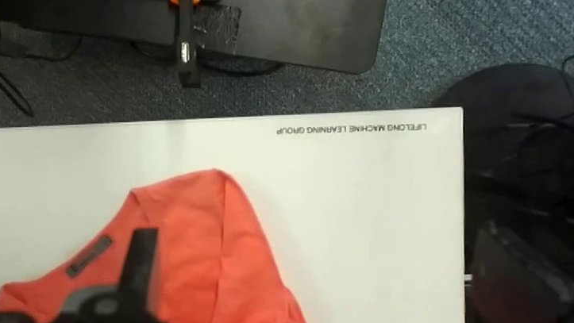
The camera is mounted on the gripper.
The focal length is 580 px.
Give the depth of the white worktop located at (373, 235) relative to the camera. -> Estimated at 0.6 meters.
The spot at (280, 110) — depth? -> It's about 1.4 meters away.
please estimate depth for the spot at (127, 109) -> About 1.3 meters from the camera.
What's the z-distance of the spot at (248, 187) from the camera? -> 0.6 meters or so.
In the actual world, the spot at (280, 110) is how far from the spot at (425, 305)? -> Approximately 0.8 meters.
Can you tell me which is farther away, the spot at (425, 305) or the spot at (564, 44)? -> The spot at (564, 44), I'd say.
